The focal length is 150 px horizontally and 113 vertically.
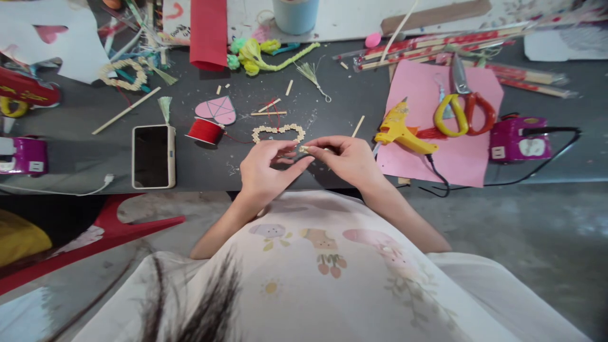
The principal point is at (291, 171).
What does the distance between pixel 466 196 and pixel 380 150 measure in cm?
128.6

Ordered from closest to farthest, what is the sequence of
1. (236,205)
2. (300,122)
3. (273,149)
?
(273,149) → (236,205) → (300,122)

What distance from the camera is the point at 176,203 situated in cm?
107.7

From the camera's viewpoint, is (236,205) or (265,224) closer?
(265,224)

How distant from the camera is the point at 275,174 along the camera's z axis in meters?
0.198

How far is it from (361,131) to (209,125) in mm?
285

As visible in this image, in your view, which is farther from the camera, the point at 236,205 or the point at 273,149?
the point at 236,205

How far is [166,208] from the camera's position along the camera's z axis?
42.68 inches

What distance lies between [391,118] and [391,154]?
0.085 metres

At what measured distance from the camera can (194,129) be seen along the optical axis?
0.870ft

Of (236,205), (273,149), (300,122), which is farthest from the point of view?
(300,122)

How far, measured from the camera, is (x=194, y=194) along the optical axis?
1065mm

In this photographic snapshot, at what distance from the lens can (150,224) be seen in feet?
2.874

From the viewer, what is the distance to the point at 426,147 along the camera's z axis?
27.0 cm

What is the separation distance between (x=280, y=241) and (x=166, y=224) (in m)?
1.197

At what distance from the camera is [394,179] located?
0.295m

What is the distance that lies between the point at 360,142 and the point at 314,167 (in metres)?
0.115

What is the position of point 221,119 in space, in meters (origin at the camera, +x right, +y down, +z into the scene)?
(-0.141, -0.139, 0.304)

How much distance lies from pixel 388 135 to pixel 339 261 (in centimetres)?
26.9

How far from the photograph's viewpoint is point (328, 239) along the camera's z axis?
180 millimetres

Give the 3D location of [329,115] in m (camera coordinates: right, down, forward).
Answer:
(0.075, -0.146, 0.299)

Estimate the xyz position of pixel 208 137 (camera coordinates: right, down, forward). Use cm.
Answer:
(-15.1, -8.0, 27.1)

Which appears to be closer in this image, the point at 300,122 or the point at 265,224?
the point at 265,224
